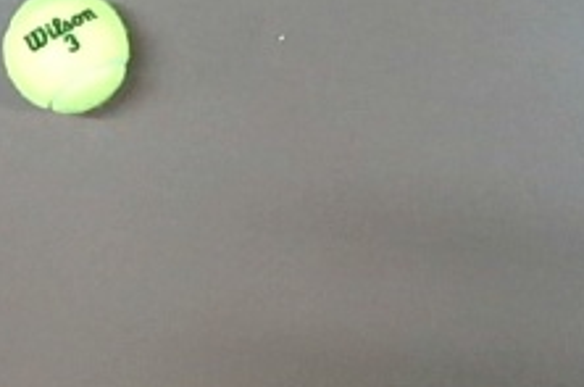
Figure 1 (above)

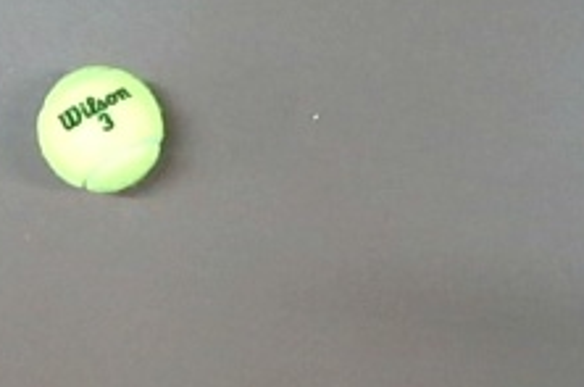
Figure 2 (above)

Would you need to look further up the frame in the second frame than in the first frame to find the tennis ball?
no
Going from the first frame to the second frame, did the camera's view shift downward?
no
